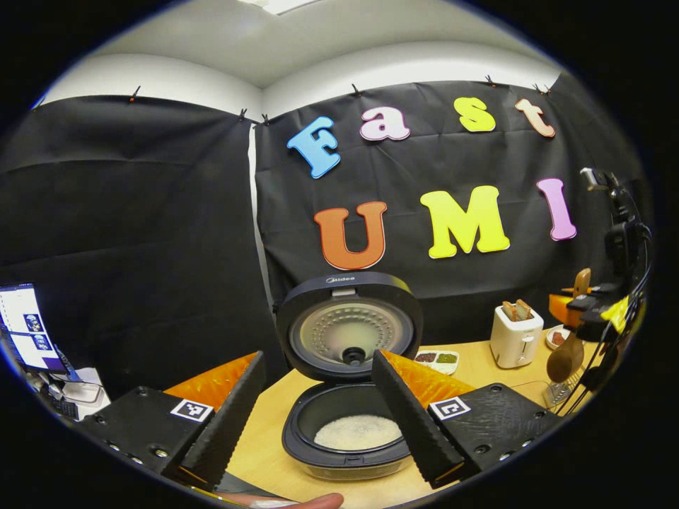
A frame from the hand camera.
Input: How much farther off is point (x=250, y=196) than the rice cooker at (x=349, y=382)?
Output: Roughly 66.7 cm
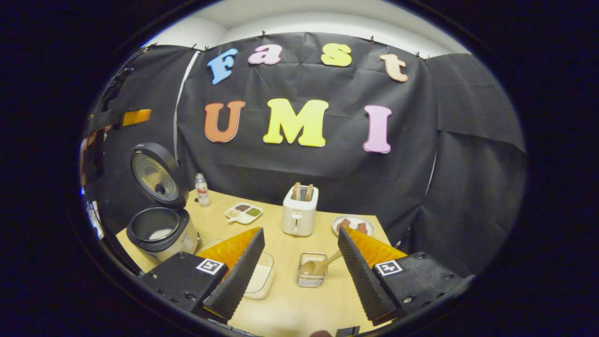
Input: How much farther off is the small bottle at (x=201, y=189) than the white toaster at (x=299, y=216)?
Output: Roughly 12.0 cm
